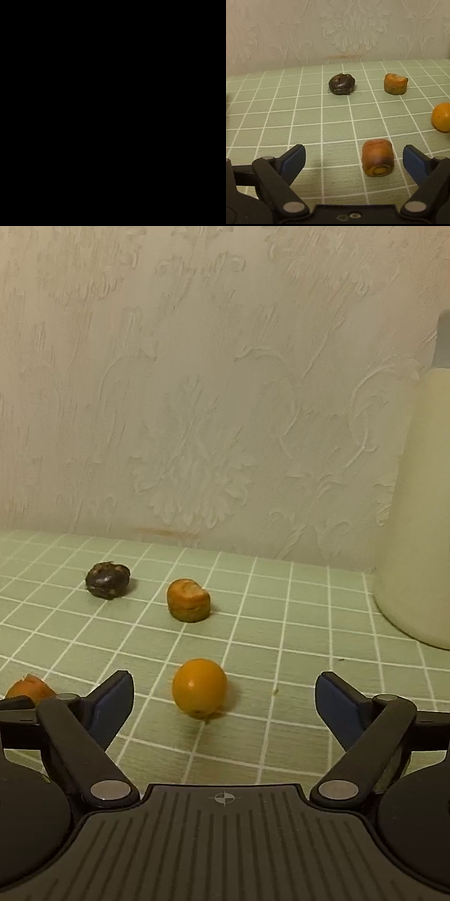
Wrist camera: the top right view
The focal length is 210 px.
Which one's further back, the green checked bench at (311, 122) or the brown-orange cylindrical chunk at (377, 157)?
the green checked bench
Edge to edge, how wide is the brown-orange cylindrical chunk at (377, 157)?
2.9 cm
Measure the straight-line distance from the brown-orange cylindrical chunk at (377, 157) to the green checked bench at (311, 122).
11.5 cm
